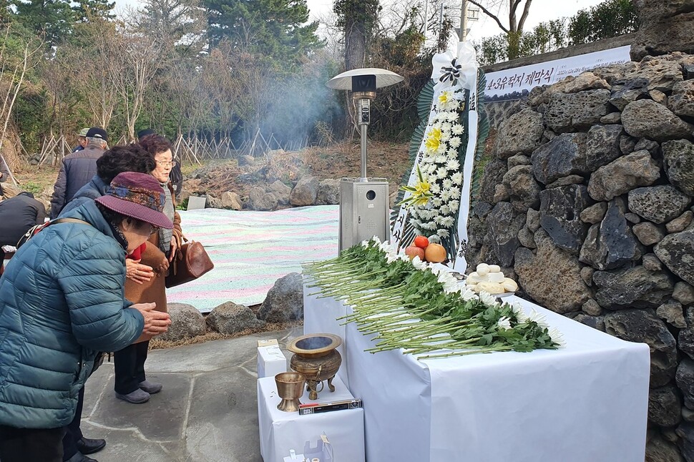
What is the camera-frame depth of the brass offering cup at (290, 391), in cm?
226.8
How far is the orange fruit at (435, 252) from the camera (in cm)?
317.8
